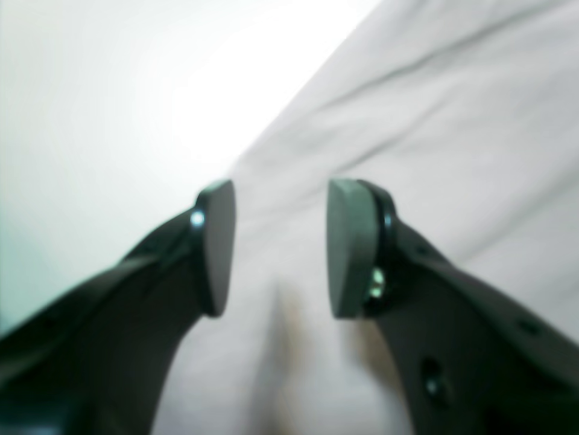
Question: Estimate the true distance between the surface at (x=550, y=127) and the surface at (x=517, y=49). I need it in centimetres. Reply in plain English.
Answer: Approximately 4.5 cm.

Question: Estimate the true distance between the surface at (x=238, y=69) and the surface at (x=306, y=97). I need it in centimetres. Reply in plain English.
Answer: Approximately 5.2 cm.

Question: Estimate the true distance between the surface at (x=395, y=55) and the surface at (x=233, y=113). I need it in centimetres. Reply in plain English.
Answer: Approximately 10.3 cm.

